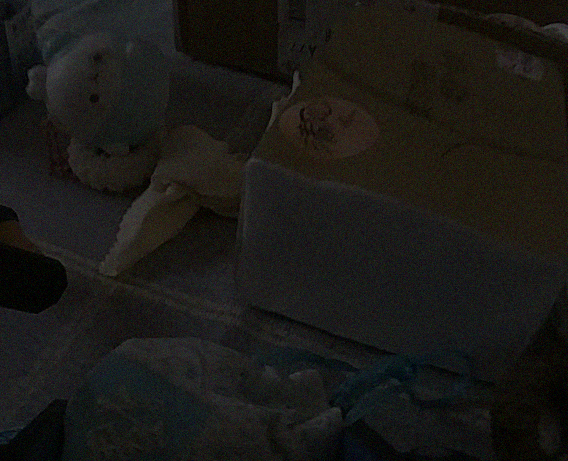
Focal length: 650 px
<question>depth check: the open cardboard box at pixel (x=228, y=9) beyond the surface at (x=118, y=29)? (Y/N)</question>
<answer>N.</answer>
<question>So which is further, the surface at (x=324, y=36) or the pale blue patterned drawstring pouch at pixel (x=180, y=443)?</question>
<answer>The surface at (x=324, y=36), it's more distant.</answer>
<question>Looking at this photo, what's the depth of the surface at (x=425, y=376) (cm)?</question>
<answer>The surface at (x=425, y=376) sits about 20.1 cm away.</answer>
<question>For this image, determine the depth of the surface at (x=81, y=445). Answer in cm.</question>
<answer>11.2 cm or so.</answer>
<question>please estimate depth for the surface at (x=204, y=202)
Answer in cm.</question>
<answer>It's roughly 24.1 cm from the lens.</answer>
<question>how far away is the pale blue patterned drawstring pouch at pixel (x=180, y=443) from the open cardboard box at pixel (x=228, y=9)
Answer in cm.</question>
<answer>Around 24.3 cm, point to point.</answer>
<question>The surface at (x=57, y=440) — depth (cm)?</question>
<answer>It's about 11.1 cm away.</answer>
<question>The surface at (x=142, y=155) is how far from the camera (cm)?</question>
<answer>About 25.4 cm from the camera.</answer>
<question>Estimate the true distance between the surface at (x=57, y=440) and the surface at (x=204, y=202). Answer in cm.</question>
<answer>The distance is about 13.9 cm.</answer>
